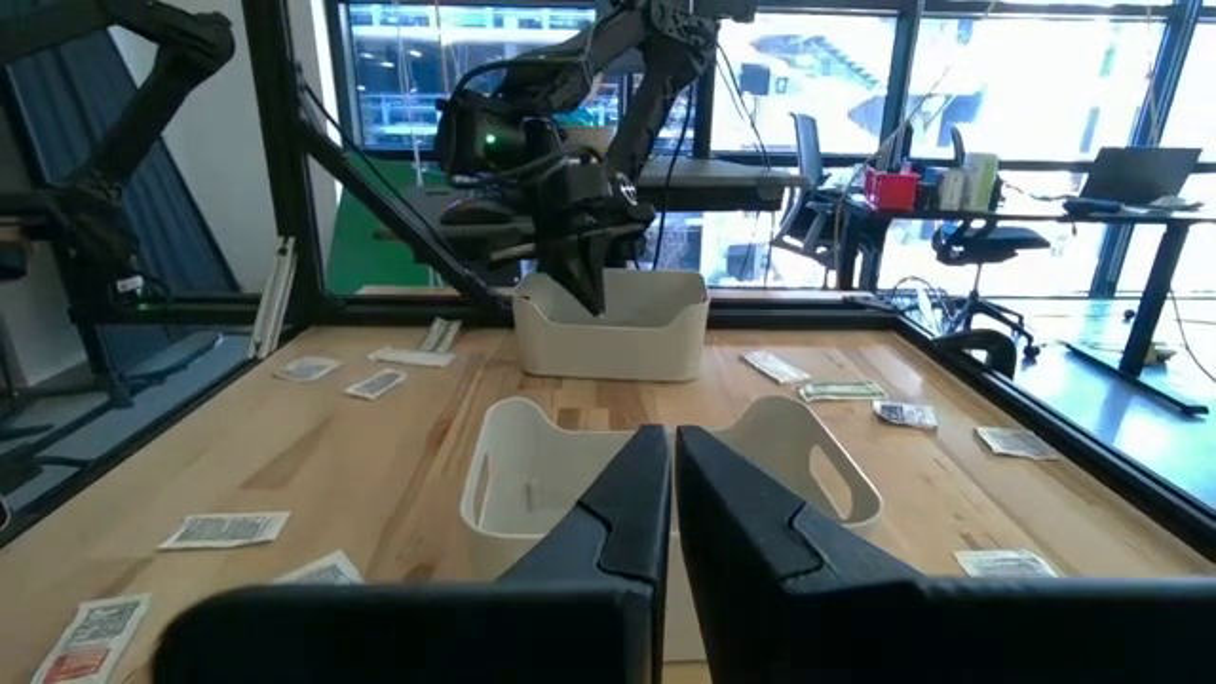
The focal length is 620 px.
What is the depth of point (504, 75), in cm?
60.7
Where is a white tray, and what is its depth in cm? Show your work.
Location: (639, 342)
Edge pixels: (516, 321), (704, 328)
Apparent span = √((704 − 516)² + (328 − 321)²) = 188 px
Real span ≈ 18.2 cm
Depth = focal length × real span / apparent span = 620 × 18.2 / 188 = 60.0 cm
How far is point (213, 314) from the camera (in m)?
0.77
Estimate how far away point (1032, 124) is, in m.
3.51
